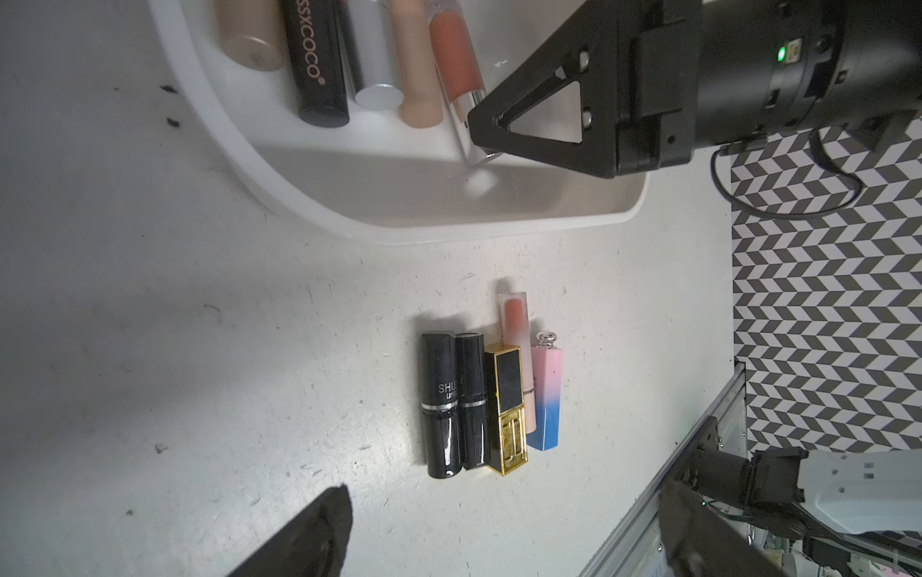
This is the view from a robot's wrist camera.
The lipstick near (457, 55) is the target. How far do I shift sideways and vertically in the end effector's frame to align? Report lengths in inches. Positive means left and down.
[+0.7, -4.9]
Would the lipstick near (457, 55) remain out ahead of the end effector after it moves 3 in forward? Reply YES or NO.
YES
